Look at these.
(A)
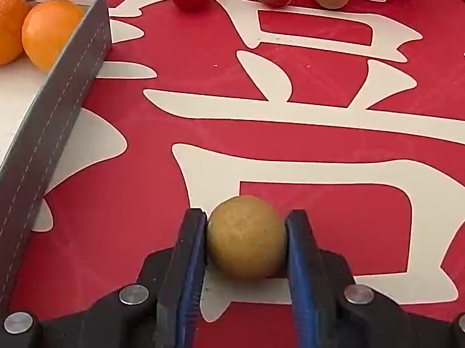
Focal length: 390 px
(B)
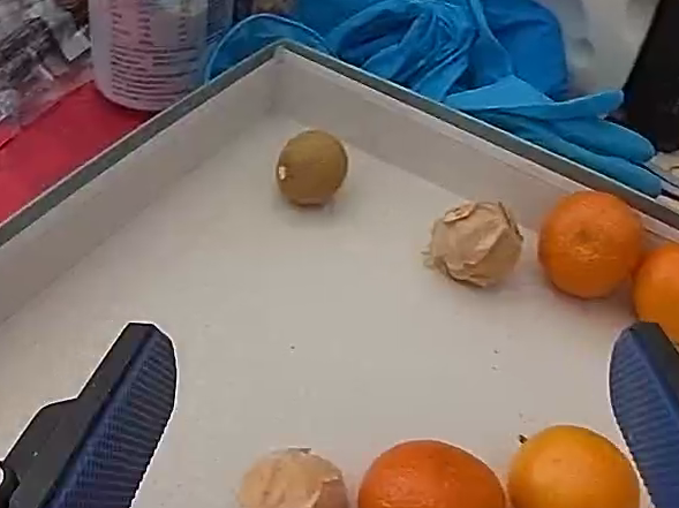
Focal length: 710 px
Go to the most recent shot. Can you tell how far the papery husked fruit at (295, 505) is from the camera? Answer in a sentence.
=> Measured from the camera, the papery husked fruit at (295, 505) is 145 millimeters away.
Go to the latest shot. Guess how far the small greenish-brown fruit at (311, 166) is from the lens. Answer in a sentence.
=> Relative to the camera, the small greenish-brown fruit at (311, 166) sits at a depth of 256 millimeters.
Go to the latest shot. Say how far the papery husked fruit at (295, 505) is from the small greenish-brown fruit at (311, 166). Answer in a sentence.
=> The distance of the papery husked fruit at (295, 505) from the small greenish-brown fruit at (311, 166) is about 134 millimeters.
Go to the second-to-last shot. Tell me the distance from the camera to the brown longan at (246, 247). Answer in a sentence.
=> Relative to the camera, the brown longan at (246, 247) sits at a depth of 105 millimeters.
